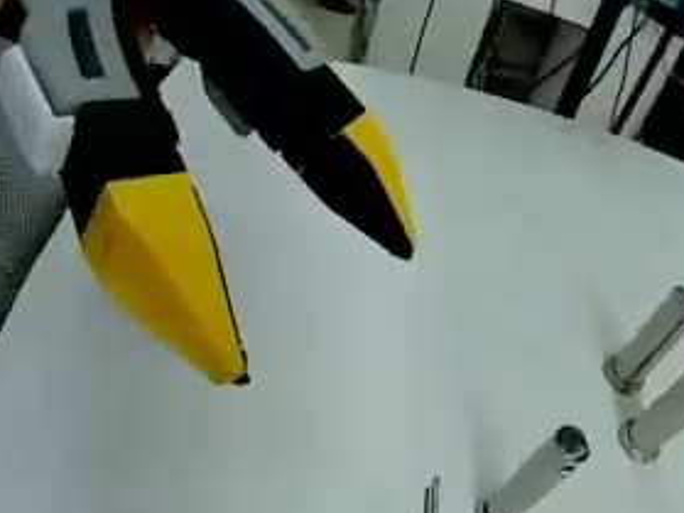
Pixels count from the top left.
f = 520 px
Prompt: hey which is further back, the point at (592, 276) or the point at (479, 364)
Tell me briefly.
Response: Farther: the point at (592, 276)

Prompt: hey which is further back, the point at (292, 72) or the point at (427, 256)
Tell me briefly.
Response: Farther: the point at (427, 256)

Prompt: hey which is further back, the point at (15, 354) or the point at (535, 96)
Tell me briefly.
Response: Farther: the point at (535, 96)

Prompt: Find the distance between the point at (535, 96) and the point at (479, 364). Answer in a sentence.
Response: My estimate is 225.9 cm.

Prompt: Is the point at (87, 420) less than 40 cm away from where the picture was taken? Answer yes or no.
Response: Yes.

Prompt: Find the distance between the point at (427, 256) and the point at (87, 420). Tell me briefly.
Response: About 19.7 cm, straight-line.

Prompt: Give an estimate of the distance between the point at (592, 276) and the point at (292, 72). Answer in a sentence.
Response: They're about 24.6 cm apart.

